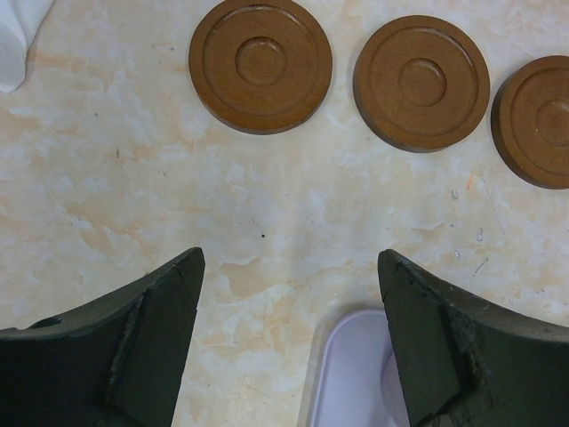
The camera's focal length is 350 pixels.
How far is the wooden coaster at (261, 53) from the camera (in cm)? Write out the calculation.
Actual span ≈ 10.7 cm
Edges: (189, 67), (331, 67)
Span in pixels = 331 - 189 = 142 px
Depth = focal length · actual span / span in pixels = 350 · 10.7 / 142 = 26.4 cm
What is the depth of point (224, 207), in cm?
26.3
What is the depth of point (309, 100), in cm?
26.5
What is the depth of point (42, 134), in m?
0.257
